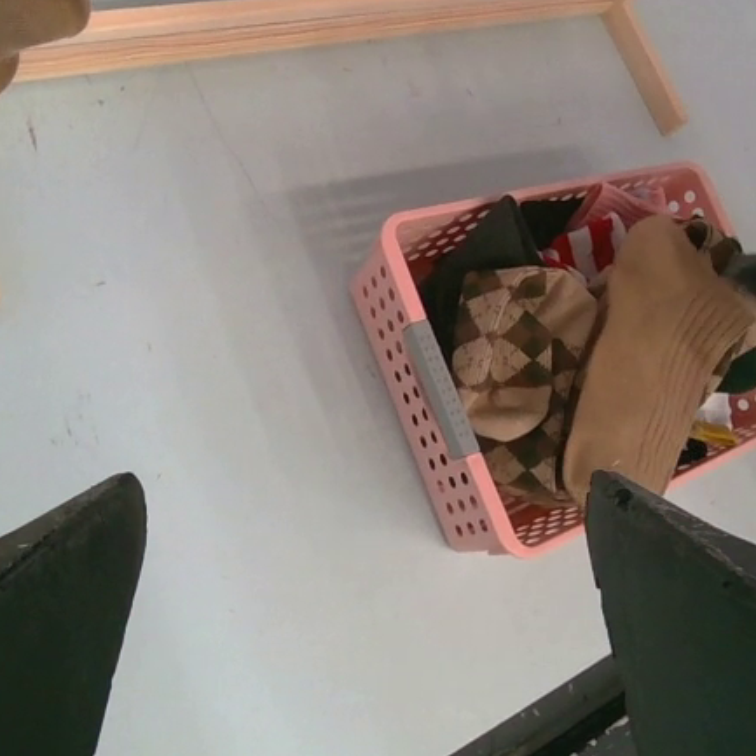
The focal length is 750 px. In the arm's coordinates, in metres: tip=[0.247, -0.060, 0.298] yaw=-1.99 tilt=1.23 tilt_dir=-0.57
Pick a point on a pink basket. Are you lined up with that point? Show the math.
Pink basket: pixel (479, 517)
Where the gripper would land if lowered straight down: (162, 587)
Gap right in the image: about 0.169 m
Gap up in the image: about 0.039 m
Image right, in the arm's axes = (cos(yaw), sin(yaw)) = (cos(-1.99), sin(-1.99)) = (-0.407, -0.913)
Image up, in the arm's axes = (-sin(yaw), cos(yaw)) = (0.913, -0.407)
Move = gap right * image right + gap up * image up = 0.169 * (-0.407, -0.913) + 0.039 * (0.913, -0.407) = (-0.033, -0.170) m
New position = tip + move = (0.247, -0.060) + (-0.033, -0.170) = (0.214, -0.230) m
Distance to move = sqrt((-0.033)^2 + (-0.170)^2) = 0.173 m
Lined up (within 0.02 m)? 0.173 >= 0.02, so no
